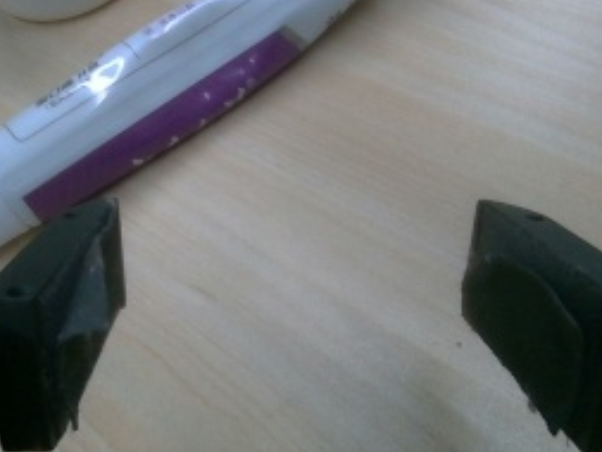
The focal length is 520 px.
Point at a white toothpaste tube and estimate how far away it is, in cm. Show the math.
Pixel: (160, 84)
Edge pixels: (152, 24), (214, 117)
Apparent size = √((214 − 152)² + (117 − 24)²) = 112 px
Physical size ≈ 3.5 cm
Depth = focal length × physical size / apparent size = 520 × 3.5 / 112 = 16.2 cm
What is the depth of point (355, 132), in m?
0.169
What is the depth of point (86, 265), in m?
0.078
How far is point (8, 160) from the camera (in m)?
0.141
